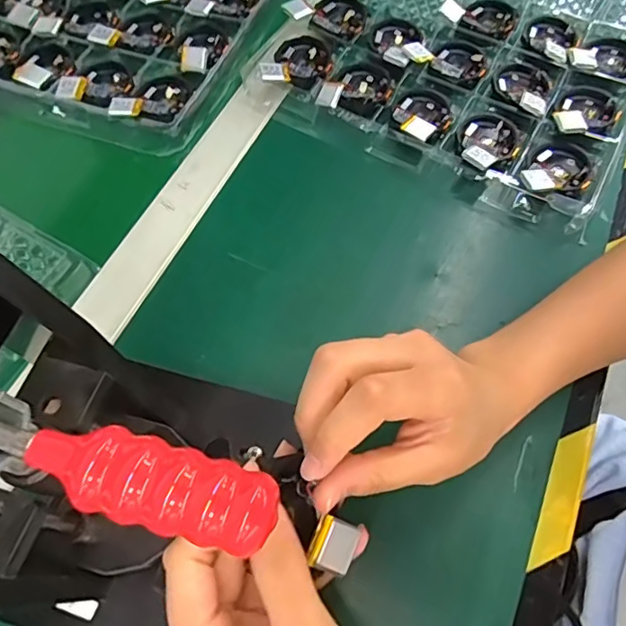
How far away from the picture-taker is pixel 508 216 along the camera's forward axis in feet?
1.274

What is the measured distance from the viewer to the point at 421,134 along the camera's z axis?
425 millimetres

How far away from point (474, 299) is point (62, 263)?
0.952ft

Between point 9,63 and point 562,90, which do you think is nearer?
point 562,90

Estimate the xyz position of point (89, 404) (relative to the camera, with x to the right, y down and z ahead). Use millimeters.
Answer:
(-88, 35, 227)

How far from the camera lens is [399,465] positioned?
0.242m

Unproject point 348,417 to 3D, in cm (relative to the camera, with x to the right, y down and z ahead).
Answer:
(1.4, 4.0, 21.5)

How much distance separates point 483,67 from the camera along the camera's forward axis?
1.462 feet

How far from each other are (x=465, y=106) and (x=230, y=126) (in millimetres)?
195

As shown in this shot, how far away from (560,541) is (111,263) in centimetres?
34.2

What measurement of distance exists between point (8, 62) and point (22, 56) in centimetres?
1.3

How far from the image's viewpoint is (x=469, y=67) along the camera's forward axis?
44.8 cm

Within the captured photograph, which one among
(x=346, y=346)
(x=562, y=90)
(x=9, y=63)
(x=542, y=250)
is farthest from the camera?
(x=9, y=63)

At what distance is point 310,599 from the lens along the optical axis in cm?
20.6

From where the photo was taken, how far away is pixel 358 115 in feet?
1.388

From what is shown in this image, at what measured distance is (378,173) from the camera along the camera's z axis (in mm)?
416

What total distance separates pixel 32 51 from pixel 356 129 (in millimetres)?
306

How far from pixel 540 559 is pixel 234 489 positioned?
232mm

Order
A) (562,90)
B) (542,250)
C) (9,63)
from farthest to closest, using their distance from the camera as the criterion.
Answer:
(9,63) > (562,90) > (542,250)

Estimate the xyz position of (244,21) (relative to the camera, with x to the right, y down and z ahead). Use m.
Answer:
(-0.064, -0.272, 0.493)

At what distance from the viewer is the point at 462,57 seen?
1.514 feet

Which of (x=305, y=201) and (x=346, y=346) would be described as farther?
(x=305, y=201)

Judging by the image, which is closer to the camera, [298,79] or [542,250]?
[542,250]
